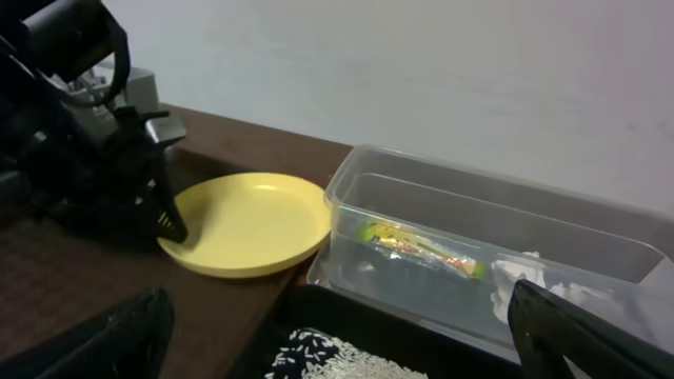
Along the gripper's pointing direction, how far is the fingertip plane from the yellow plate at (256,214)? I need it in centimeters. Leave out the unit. 28.2
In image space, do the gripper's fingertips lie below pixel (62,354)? no
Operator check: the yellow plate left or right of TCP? left
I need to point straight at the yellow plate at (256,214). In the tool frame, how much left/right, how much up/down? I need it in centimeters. left 9.3 and down 12.4
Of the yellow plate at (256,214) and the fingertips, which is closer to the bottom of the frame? the fingertips
